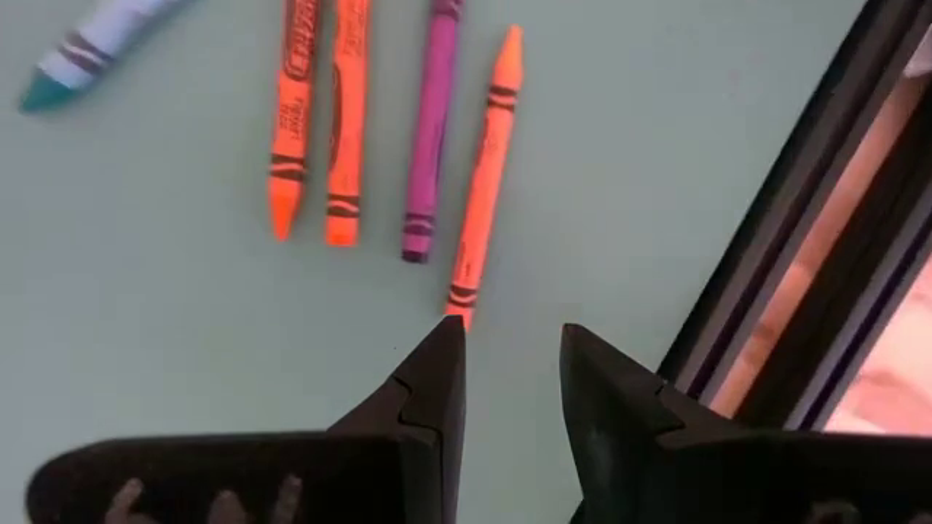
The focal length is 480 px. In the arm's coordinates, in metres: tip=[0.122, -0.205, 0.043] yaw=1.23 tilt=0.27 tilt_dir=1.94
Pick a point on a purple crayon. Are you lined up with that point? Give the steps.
Purple crayon: pixel (439, 44)
Spot straight below the gripper: (480, 299)
Error right in the picture ≈ -0.013 m
Error up in the picture ≈ 0.073 m
Picture right, in the arm's axes = (cos(yaw), sin(yaw)) = (cos(1.23), sin(1.23)) = (0.334, 0.942)
Picture up, in the arm's axes = (-sin(yaw), cos(yaw)) = (-0.942, 0.334)
Move = error right × picture right + error up × picture up = -0.013 × (0.334, 0.942) + 0.073 × (-0.942, 0.334) = (-0.073, 0.012) m
Target = tip + move = (0.122, -0.205) + (-0.073, 0.012) = (0.049, -0.193) m
Distance to move = √((-0.073)² + 0.012²) = 0.074 m
Lined up (within 0.02 m)? 0.074 ≥ 0.02, so no
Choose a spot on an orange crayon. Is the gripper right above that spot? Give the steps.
Orange crayon: pixel (510, 70)
Spot straight below the gripper: (480, 299)
Error right in the picture ≈ 0.007 m
Error up in the picture ≈ 0.067 m
Picture right, in the arm's axes = (cos(yaw), sin(yaw)) = (cos(1.23), sin(1.23)) = (0.334, 0.942)
Picture up, in the arm's axes = (-sin(yaw), cos(yaw)) = (-0.942, 0.334)
Move = error right × picture right + error up × picture up = 0.007 × (0.334, 0.942) + 0.067 × (-0.942, 0.334) = (-0.061, 0.029) m
Target = tip + move = (0.122, -0.205) + (-0.061, 0.029) = (0.061, -0.176) m
Distance to move = √((-0.061)² + 0.029²) = 0.068 m
Lined up (within 0.02 m)? 0.068 ≥ 0.02, so no
